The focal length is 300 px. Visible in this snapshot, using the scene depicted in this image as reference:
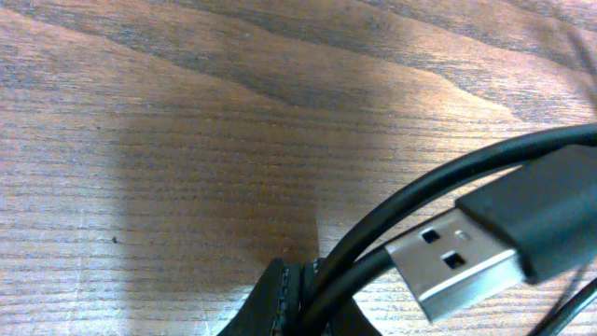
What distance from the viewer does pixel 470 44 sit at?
102mm

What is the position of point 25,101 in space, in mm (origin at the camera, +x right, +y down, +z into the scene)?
(-75, -18, 82)

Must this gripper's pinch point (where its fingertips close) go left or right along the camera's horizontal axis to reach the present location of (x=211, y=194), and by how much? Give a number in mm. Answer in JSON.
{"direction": "left", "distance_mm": 27}

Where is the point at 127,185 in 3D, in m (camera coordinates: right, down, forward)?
(-0.051, 0.005, 0.089)

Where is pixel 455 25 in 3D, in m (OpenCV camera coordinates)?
(0.052, -0.048, 0.101)

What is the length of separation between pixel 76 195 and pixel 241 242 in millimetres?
50

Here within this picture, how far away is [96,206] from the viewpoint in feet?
0.289

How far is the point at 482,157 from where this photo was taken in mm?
70

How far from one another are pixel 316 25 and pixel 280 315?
8.2 centimetres

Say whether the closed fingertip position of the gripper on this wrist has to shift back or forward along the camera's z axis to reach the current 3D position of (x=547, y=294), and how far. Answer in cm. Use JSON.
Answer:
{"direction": "forward", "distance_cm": 2.6}

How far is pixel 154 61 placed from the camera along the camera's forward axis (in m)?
0.086

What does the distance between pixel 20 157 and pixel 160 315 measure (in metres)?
0.061

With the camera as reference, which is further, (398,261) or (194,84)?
(194,84)

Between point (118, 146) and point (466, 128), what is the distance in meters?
0.113

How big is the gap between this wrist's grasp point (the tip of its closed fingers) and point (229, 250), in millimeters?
23

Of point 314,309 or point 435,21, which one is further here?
point 435,21

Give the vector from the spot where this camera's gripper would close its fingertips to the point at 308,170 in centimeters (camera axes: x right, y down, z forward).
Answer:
(0.3, -3.3, 0.2)

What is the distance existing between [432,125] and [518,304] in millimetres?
82

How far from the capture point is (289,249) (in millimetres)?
100

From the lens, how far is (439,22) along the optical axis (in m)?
0.099

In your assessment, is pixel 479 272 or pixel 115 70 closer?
pixel 479 272

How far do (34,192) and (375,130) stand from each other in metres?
0.103

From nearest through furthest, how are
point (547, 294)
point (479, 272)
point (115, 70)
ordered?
point (479, 272)
point (115, 70)
point (547, 294)

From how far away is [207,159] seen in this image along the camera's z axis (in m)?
0.092

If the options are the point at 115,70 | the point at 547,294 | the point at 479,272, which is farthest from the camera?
the point at 547,294

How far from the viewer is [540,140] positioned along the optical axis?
0.068 m

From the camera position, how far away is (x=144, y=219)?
0.091 m
